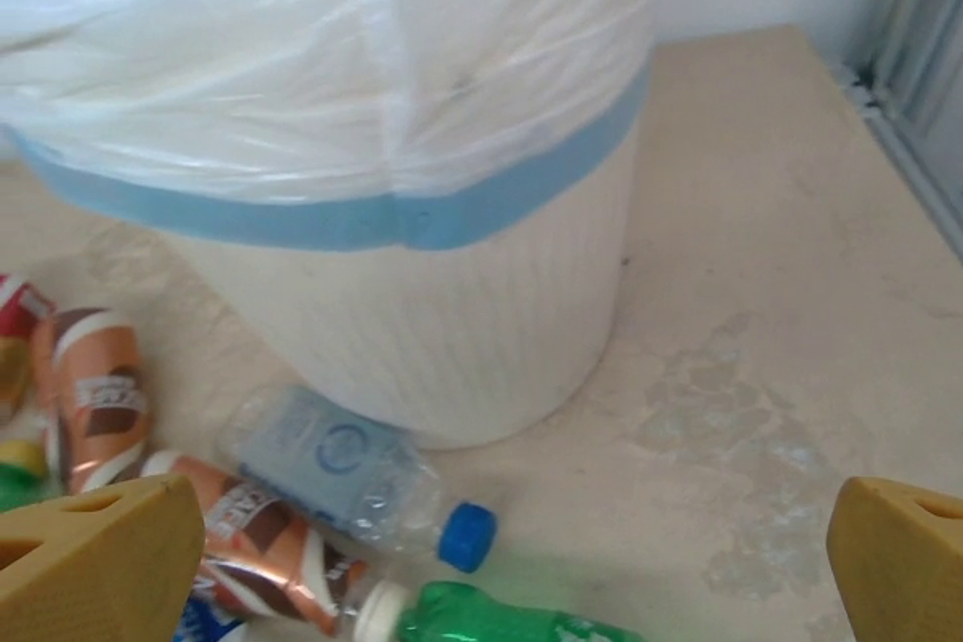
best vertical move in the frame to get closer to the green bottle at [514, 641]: down
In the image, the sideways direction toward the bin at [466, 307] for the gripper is left.
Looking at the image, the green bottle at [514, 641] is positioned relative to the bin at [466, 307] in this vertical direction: down.
